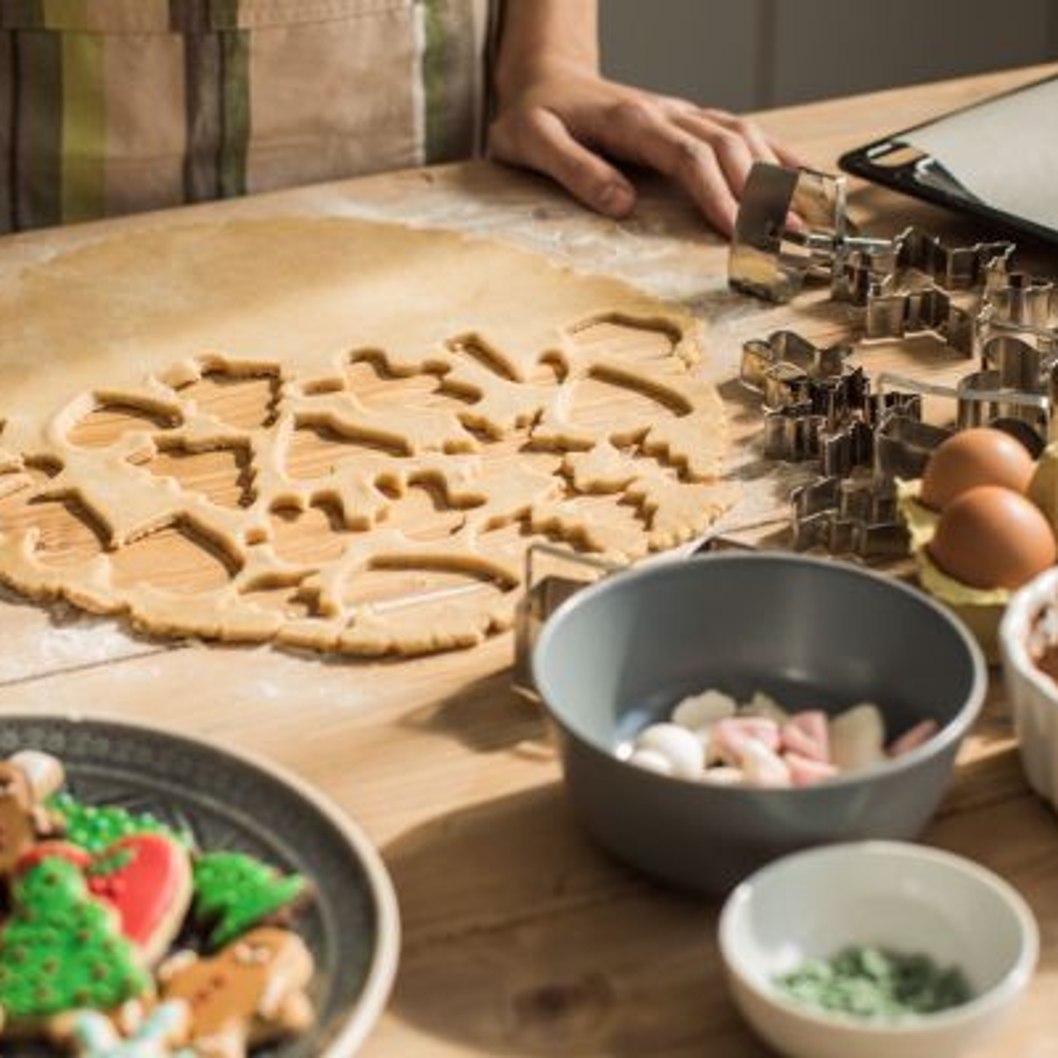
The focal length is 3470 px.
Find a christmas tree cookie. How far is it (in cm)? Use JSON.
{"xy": [62, 950], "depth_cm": 110.4}
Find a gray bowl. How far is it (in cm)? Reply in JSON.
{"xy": [741, 657], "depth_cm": 126.3}
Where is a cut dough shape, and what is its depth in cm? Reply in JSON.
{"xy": [316, 392], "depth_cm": 155.3}
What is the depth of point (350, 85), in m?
1.959
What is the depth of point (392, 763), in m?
1.264
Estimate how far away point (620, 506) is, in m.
1.447
